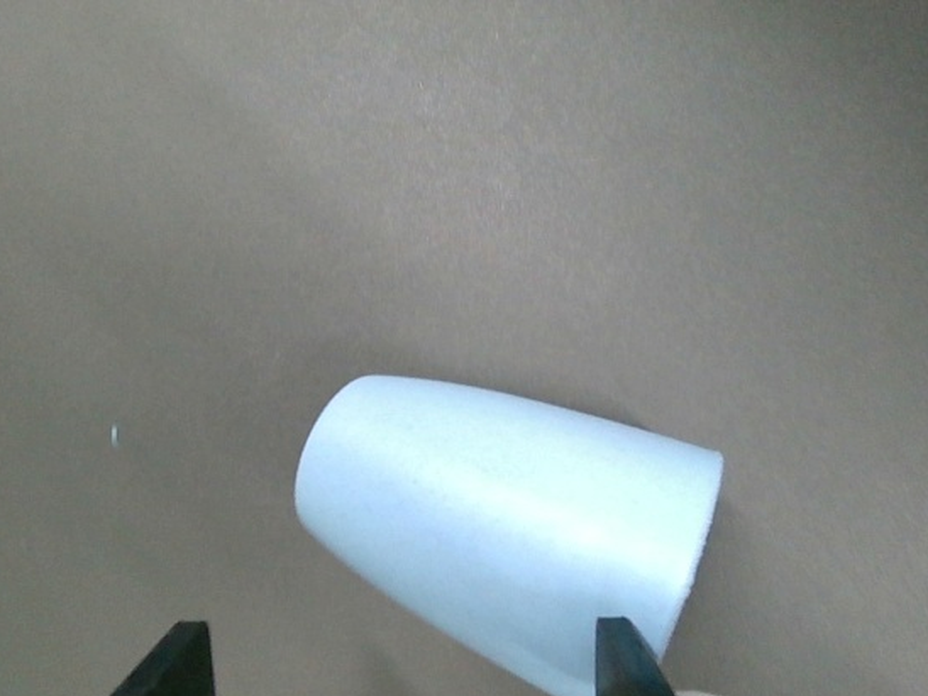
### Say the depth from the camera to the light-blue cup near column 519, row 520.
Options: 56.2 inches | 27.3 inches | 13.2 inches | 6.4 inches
6.4 inches

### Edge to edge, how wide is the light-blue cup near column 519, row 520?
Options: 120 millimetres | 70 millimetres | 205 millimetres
70 millimetres

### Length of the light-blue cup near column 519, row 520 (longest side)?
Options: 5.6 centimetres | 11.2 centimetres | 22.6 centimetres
11.2 centimetres

